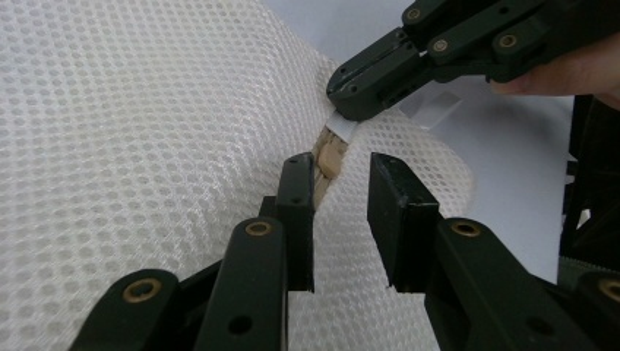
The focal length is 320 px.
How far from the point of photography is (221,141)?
127mm

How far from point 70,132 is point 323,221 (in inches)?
3.92

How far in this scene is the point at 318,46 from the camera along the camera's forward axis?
0.167 m

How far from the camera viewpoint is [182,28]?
14.0 centimetres

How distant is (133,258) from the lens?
0.102 m

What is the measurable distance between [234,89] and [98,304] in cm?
10.3

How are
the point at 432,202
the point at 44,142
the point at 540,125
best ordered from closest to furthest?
the point at 432,202 < the point at 44,142 < the point at 540,125

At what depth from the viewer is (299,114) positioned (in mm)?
147

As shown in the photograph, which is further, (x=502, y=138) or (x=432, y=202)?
(x=502, y=138)

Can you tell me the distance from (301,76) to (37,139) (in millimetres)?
107

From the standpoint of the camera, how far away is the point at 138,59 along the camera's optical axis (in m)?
0.129

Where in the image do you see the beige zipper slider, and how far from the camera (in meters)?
(332, 155), 0.144 meters

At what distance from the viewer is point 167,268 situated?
3.87 inches

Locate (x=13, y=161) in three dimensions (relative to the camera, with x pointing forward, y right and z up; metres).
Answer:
(0.102, -0.096, 0.005)

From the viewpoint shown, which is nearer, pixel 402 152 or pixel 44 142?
pixel 44 142

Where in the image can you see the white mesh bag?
(148,146)

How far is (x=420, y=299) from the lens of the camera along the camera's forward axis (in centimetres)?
13.1

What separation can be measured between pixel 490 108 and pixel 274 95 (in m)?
0.146

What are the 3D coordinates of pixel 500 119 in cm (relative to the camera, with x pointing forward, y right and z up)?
(20.4, 12.3, 3.7)
